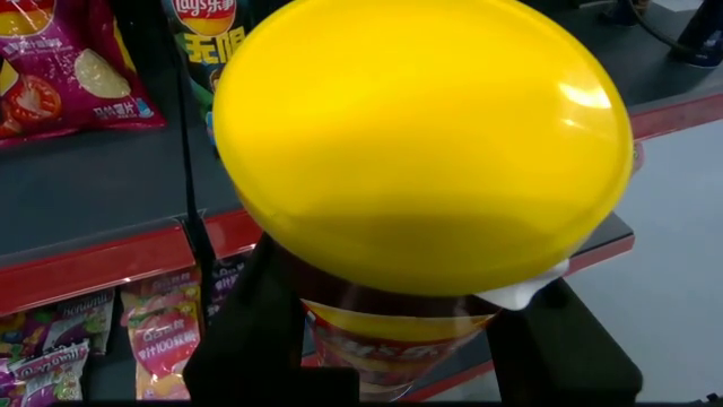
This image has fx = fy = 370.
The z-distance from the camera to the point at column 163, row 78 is 480 millimeters.
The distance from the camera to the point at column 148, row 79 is 476 millimeters.
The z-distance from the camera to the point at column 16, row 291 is 304 millimeters.
